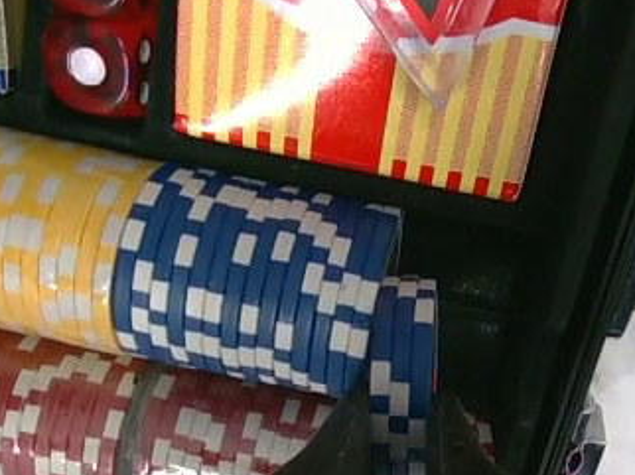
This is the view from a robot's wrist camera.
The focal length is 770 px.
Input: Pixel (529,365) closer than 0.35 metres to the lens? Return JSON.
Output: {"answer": true}
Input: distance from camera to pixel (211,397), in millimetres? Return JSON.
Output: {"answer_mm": 163}
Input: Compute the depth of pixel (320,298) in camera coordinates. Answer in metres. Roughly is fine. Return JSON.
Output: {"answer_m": 0.14}
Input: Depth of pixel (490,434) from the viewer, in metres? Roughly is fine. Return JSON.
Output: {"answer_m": 0.16}
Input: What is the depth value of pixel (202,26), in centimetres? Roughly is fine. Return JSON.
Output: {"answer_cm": 14}
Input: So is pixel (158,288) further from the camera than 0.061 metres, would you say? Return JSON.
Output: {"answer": true}
